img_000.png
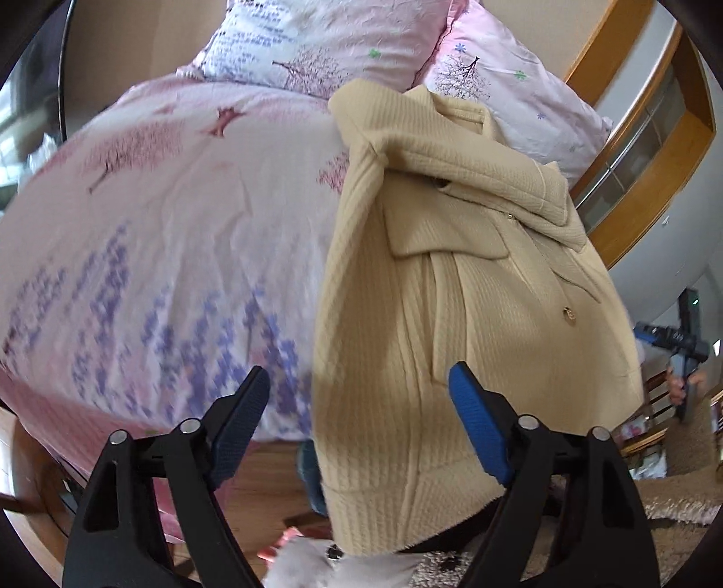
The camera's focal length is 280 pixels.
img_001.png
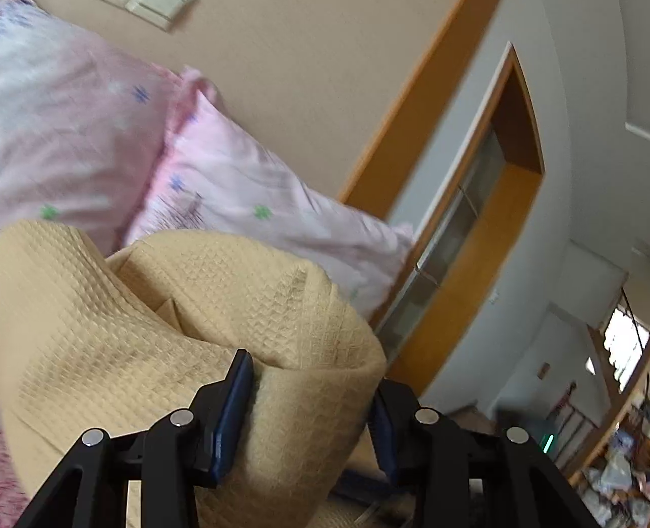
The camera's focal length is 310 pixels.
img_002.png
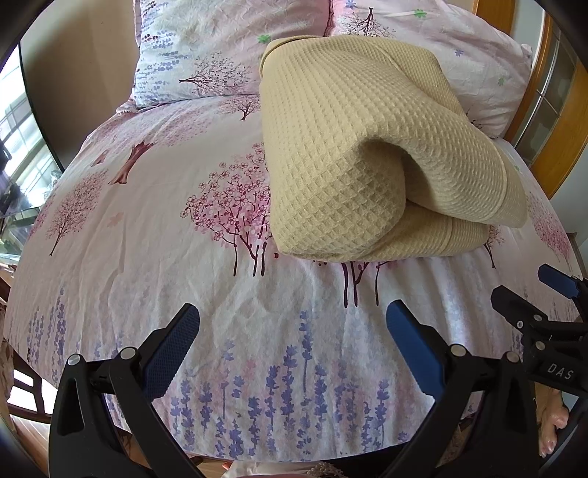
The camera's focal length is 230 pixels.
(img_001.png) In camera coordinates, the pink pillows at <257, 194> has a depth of 41.1 cm.
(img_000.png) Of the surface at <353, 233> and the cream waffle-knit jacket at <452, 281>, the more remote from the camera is the cream waffle-knit jacket at <452, 281>.
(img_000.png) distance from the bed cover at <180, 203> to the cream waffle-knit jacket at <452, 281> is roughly 20.4 cm
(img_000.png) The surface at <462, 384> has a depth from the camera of 10.0 cm.
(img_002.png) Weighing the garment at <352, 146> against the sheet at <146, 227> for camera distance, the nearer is the garment.
